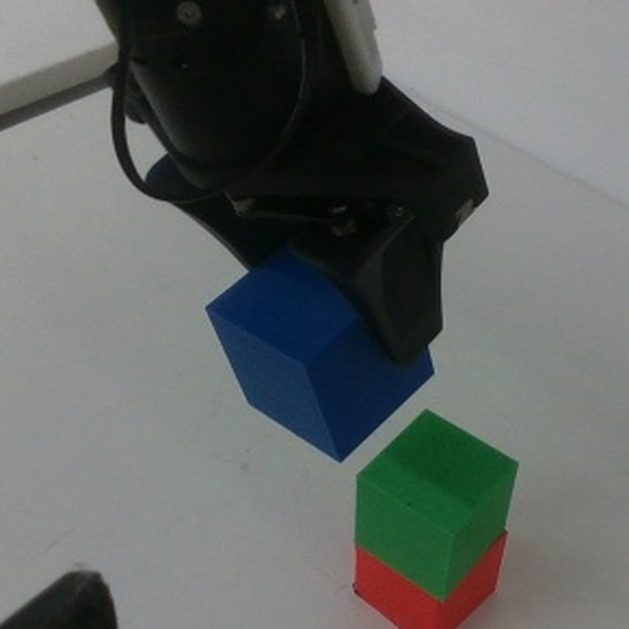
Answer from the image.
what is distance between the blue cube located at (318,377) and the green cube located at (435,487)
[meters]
It's about 0.131 m.
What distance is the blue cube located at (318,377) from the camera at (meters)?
Close to 0.298 m.
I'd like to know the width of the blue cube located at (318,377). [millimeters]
About 69 mm across.
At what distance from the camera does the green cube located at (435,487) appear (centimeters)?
Somewhere near 41.2 cm.
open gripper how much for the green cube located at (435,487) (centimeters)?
Around 6.5 cm, I'd say.
